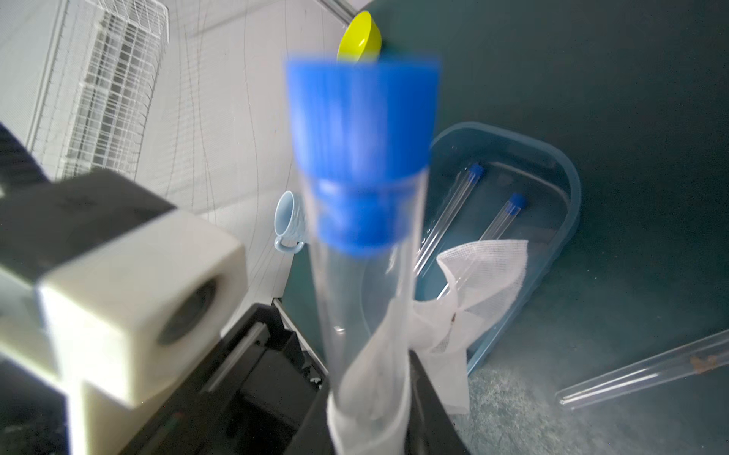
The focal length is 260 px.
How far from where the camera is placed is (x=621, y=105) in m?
0.23

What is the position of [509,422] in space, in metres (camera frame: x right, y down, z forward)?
(0.130, 0.176, 0.241)

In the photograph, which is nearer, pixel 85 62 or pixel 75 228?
pixel 75 228

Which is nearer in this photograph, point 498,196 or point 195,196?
point 498,196

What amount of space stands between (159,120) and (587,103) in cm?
65.8

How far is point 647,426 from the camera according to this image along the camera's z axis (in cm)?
18.0

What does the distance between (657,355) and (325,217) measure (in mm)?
264

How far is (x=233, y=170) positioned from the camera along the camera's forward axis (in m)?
0.57

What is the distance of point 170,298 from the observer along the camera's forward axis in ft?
0.18

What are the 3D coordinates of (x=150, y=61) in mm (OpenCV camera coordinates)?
(-390, -264, 449)

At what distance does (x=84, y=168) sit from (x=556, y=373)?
700 millimetres

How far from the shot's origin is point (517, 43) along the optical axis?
312mm

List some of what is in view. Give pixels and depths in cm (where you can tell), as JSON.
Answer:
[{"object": "held test tube", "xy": [356, 283]}, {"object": "blue tray", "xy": [572, 189], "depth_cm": 19.2}, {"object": "gauze", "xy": [489, 272]}]

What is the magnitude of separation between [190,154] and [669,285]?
2.284ft

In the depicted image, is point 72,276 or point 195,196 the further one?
point 195,196

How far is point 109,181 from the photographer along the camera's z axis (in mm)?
66

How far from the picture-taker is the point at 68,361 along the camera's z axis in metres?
0.06

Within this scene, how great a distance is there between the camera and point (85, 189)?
0.06 m
